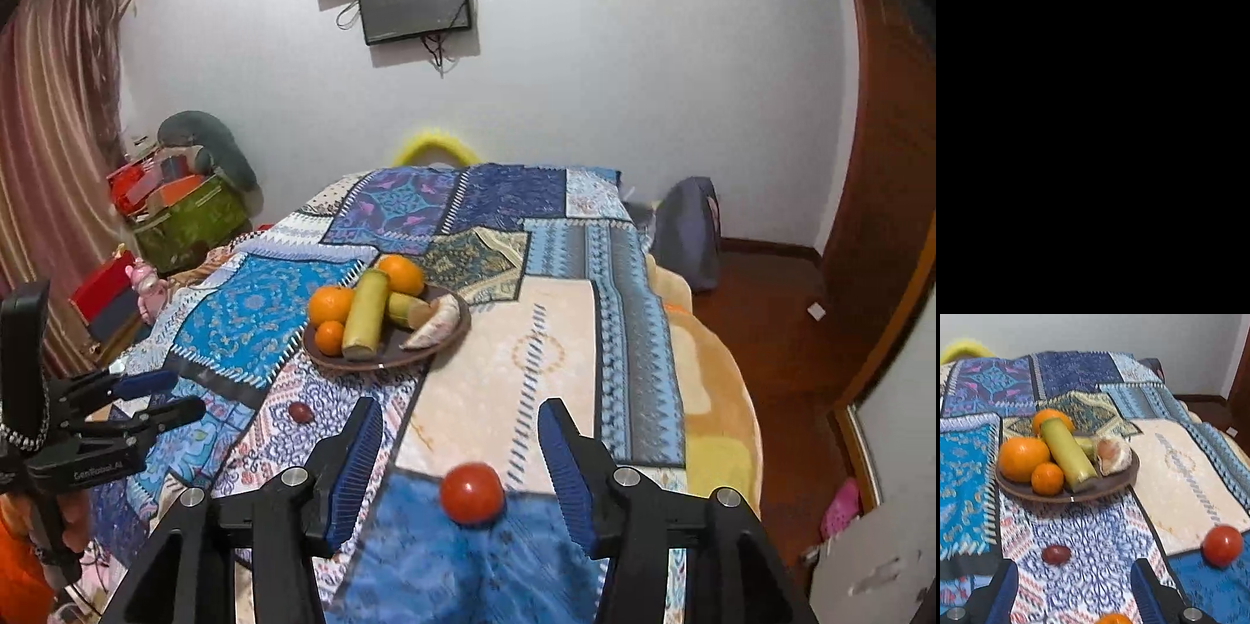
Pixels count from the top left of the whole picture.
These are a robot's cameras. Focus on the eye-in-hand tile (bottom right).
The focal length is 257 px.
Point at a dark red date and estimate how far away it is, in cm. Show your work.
Position in the image: (1056, 554)
Edges: (1041, 555), (1071, 555)
Size in the image = 1071 − 1041 = 30 px
True size ≈ 3.0 cm
Depth = focal length × true size / size in the image = 257 × 3.0 / 30 = 25.7 cm
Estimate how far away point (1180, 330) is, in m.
1.359
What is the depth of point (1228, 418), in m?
1.814
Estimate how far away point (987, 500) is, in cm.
29.4
